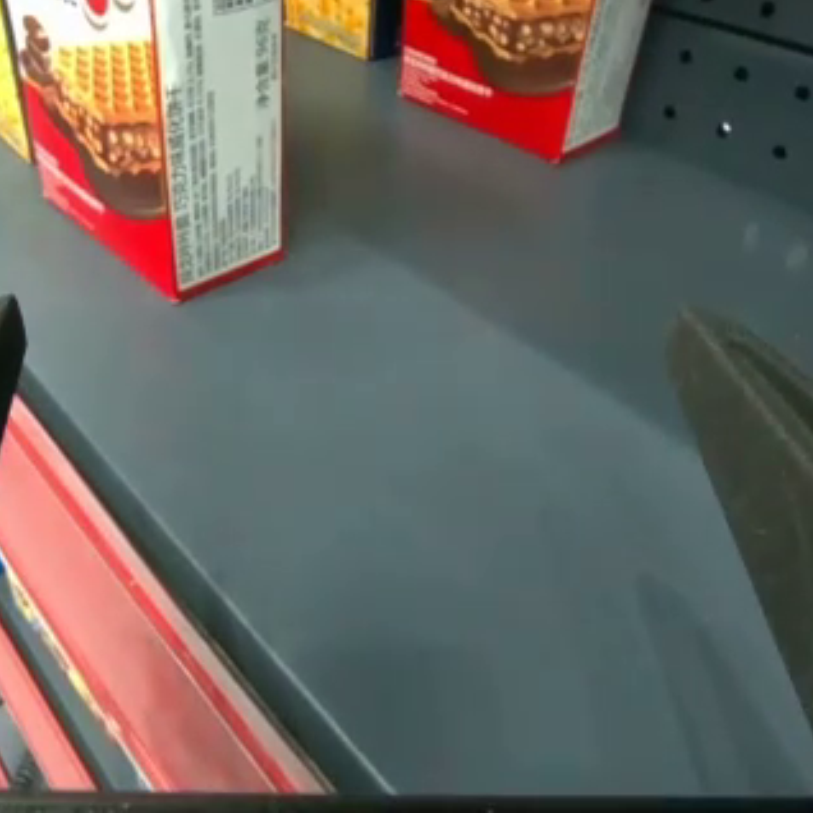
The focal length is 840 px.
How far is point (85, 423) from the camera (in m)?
0.236
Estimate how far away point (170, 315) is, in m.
0.273
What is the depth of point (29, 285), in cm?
28.6
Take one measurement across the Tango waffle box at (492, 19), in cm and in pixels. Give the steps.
Physical size ≈ 10.1 cm
Endpoints: (404, 15), (639, 28)
Size in the image = sqrt((639 - 404)^2 + (28 - 15)^2) = 235 px
